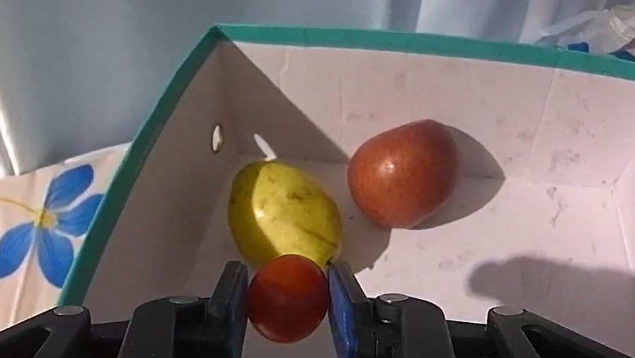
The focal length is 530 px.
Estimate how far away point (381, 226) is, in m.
0.320
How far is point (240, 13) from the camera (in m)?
0.373
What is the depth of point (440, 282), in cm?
29.0
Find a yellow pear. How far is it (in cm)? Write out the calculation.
Pixel: (280, 212)
Edge pixels: (227, 213), (339, 215)
Span in pixels = sqrt((339 - 227)^2 + (215 - 213)^2) = 112 px
Physical span ≈ 6.0 cm
Distance from the camera = focal length * physical span / span in pixels = 530 * 6.0 / 112 = 28.4 cm
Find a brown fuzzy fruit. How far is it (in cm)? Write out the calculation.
Pixel: (405, 171)
Edge pixels: (353, 198), (457, 154)
Span in pixels = sqrt((457 - 353)^2 + (198 - 154)^2) = 113 px
Physical span ≈ 6.5 cm
Distance from the camera = focal length * physical span / span in pixels = 530 * 6.5 / 113 = 30.5 cm
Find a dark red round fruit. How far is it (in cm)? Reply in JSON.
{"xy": [288, 292], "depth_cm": 12.7}
